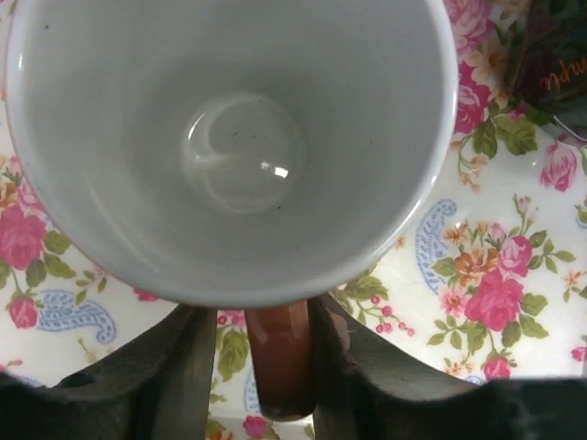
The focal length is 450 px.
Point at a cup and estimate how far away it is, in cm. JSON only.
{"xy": [231, 116], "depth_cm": 13.5}
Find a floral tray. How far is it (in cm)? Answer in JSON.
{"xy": [504, 293], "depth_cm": 18.8}
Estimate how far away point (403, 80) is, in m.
0.087
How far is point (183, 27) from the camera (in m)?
0.103
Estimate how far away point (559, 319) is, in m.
0.190
